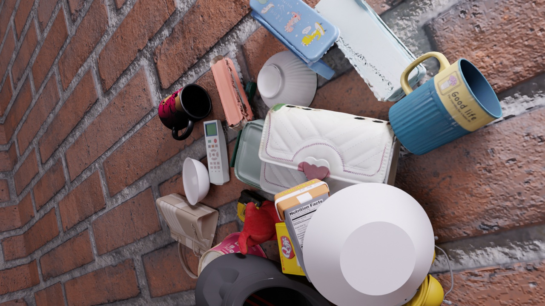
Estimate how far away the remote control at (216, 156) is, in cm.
86.6
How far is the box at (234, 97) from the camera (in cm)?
79.0
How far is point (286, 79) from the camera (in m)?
0.663
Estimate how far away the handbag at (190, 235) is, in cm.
96.3
